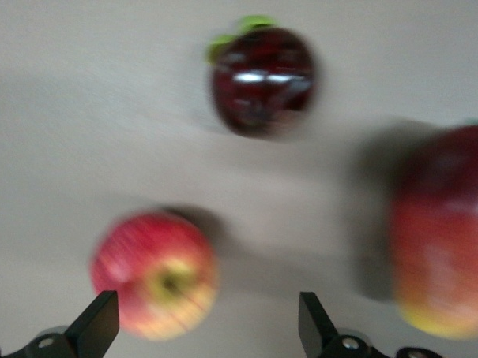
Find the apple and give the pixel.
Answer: (x=156, y=274)
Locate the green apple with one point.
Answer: Not visible
